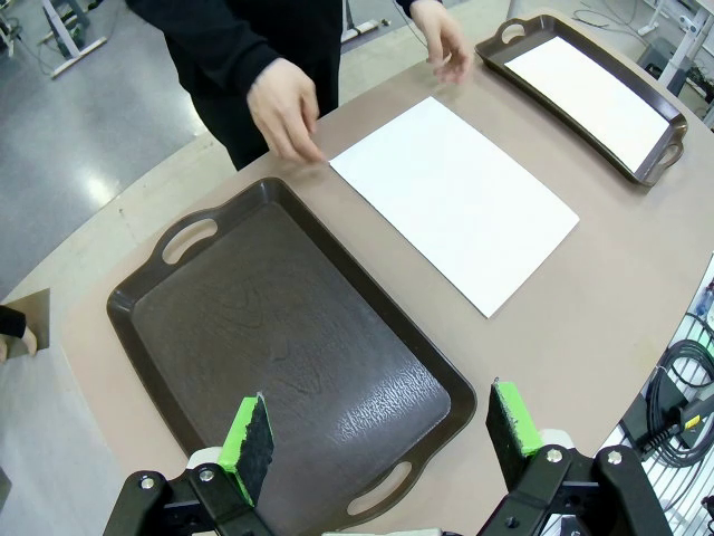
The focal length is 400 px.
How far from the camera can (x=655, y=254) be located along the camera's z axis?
48.5 cm

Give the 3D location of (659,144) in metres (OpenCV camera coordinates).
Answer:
(0.560, -0.229, 0.560)

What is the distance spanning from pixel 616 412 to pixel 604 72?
2.111ft

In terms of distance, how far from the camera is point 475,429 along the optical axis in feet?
1.343

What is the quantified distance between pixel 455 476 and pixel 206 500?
0.384 meters

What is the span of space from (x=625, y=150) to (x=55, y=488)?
81.77 inches

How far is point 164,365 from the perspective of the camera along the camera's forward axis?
44.4 cm

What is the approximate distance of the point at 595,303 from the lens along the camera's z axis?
1.511 ft

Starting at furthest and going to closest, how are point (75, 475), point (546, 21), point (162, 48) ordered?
point (162, 48), point (75, 475), point (546, 21)

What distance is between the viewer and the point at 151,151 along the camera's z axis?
5.729 ft

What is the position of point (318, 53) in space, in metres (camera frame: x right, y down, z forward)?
(-0.069, -0.421, 0.704)

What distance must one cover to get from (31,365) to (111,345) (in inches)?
56.14

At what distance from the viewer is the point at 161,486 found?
8.0cm

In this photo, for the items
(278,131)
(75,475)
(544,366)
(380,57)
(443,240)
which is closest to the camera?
(544,366)

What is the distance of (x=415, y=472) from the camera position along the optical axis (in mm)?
368

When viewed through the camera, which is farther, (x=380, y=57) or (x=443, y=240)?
(x=380, y=57)

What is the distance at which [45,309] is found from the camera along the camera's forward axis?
1.426m

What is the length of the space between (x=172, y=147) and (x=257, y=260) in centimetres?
156.5

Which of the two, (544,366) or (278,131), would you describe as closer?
(544,366)

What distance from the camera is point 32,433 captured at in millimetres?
1212

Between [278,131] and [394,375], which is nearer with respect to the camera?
[394,375]

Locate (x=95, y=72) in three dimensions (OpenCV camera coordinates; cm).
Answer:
(-174.7, -133.7, 209.1)

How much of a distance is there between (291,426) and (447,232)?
0.988ft
